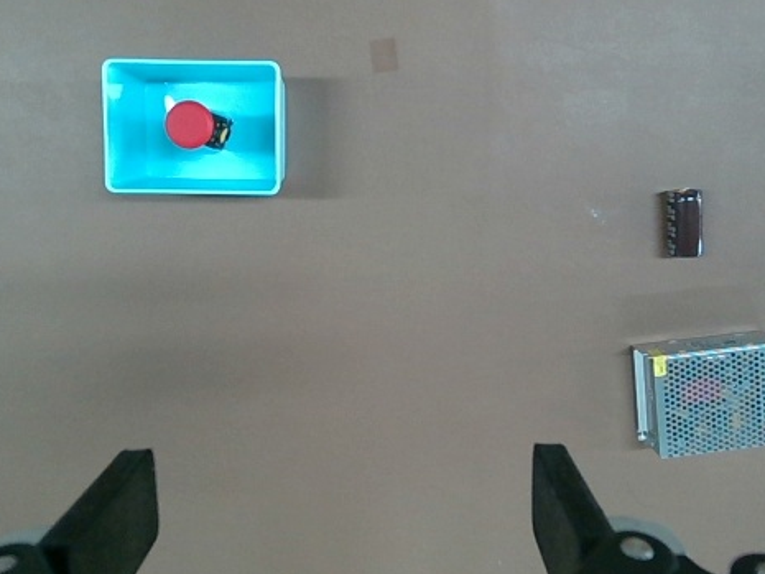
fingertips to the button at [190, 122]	39.8 cm.
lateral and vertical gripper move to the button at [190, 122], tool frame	Left 14.8 cm, up 11.0 cm.
